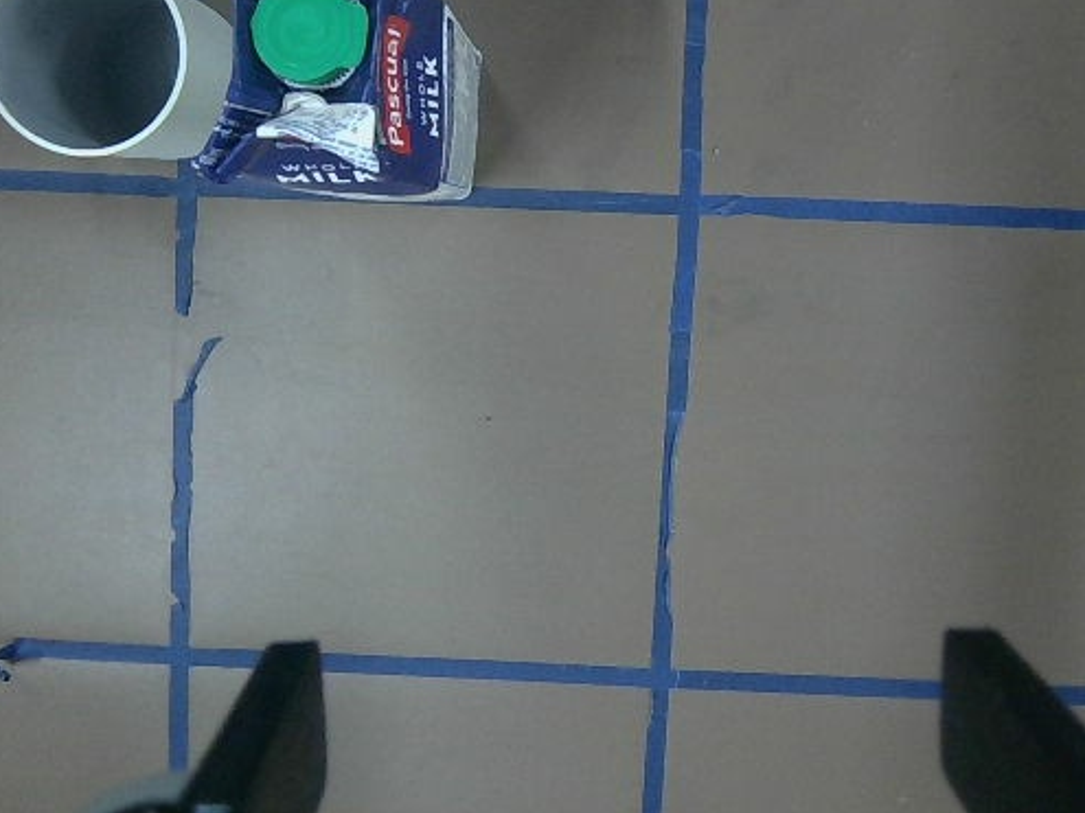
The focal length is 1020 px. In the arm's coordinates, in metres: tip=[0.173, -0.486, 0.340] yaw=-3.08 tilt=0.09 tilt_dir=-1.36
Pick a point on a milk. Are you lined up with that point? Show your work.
Milk: at (349, 84)
Spot straight below the gripper: (587, 390)
Gap right in the image ≈ -0.074 m
Gap up in the image ≈ 0.118 m
Image right, in the arm's axes = (cos(yaw), sin(yaw)) = (cos(-3.08), sin(-3.08)) = (-0.998, -0.062)
Image up, in the arm's axes = (-sin(yaw), cos(yaw)) = (0.062, -0.998)
Move = gap right × image right + gap up × image up = -0.074 × (-0.998, -0.062) + 0.118 × (0.062, -0.998) = (0.081, -0.113) m
Target = tip + move = (0.173, -0.486) + (0.081, -0.113) = (0.254, -0.599) m
Length of the move = √(0.081² + (-0.113)²) = 0.139 m
Lined up (within 0.02 m)? 0.139 ≥ 0.02, so no
